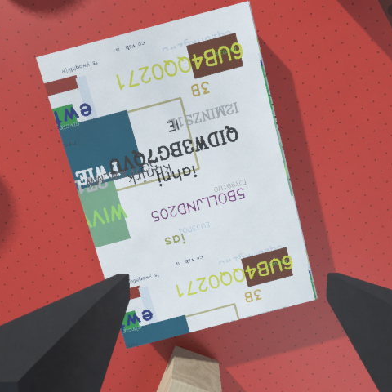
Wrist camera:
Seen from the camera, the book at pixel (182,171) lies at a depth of 8.4 in.
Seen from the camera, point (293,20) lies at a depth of 9.0 in.
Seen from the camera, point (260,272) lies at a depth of 8.7 in.
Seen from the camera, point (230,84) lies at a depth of 8.2 in.
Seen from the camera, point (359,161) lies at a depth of 9.4 in.
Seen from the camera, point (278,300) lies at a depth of 8.8 in.
